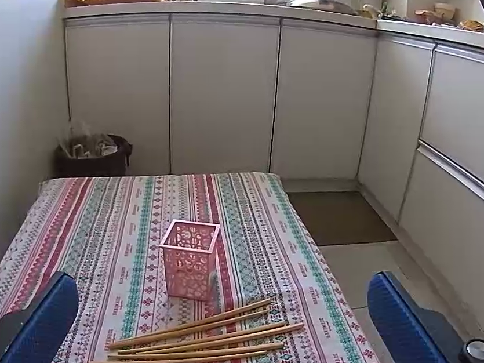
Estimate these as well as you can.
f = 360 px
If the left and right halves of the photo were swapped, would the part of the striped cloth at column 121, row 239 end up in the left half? No
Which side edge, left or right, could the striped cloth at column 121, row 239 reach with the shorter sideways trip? Left
